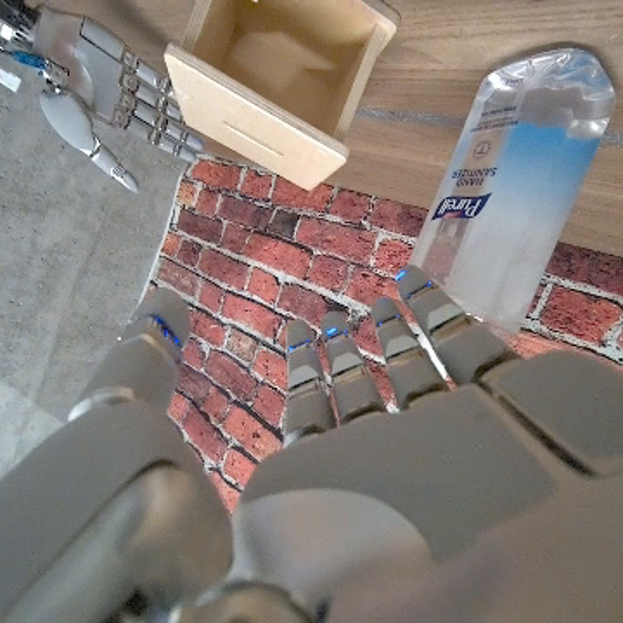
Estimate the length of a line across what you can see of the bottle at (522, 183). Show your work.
Physical size ≈ 8.9 cm
Opposite edges: (454, 154), (572, 204)
Size in pixels = √((572 - 454)² + (204 - 154)²) = 128 px
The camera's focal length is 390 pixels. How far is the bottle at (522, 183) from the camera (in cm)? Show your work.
Distance from the camera = focal length × physical size / size in pixels = 390 × 8.9 / 128 = 27.1 cm
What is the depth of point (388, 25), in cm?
30.2
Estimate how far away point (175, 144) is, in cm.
52.2
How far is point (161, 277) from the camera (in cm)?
104.3
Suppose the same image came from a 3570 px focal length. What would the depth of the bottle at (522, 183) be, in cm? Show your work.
Distance from the camera = focal length × physical size / size in pixels = 3570 × 8.9 / 128 = 248.2 cm
